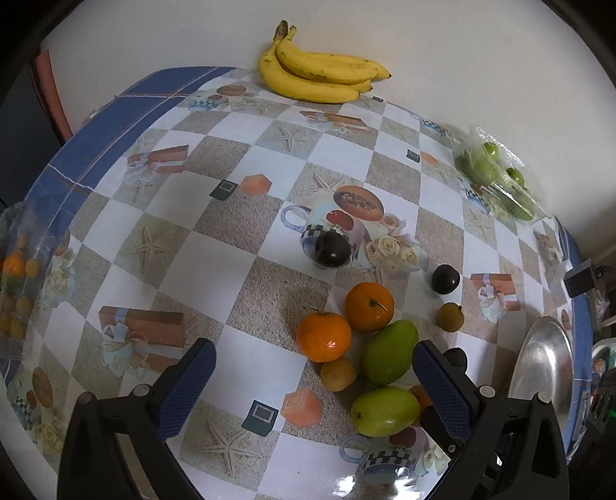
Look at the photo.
Question: Which side of the orange at (323, 334) is the dull dark fruit at (446, 278) not on, right or left?
a. right
b. left
Answer: b.

Question: Which side of the yellow fruit at (338, 374), left or right as the camera sees it, would you poke so that it slides farther from the dull dark fruit at (446, 278)?
a. left
b. right
Answer: b.

Question: Using the usual image convention with the origin at the top-left corner, which has a smaller row index: the dull dark fruit at (446, 278) or the yellow fruit at (338, 374)?
a. the yellow fruit
b. the dull dark fruit
Answer: b.

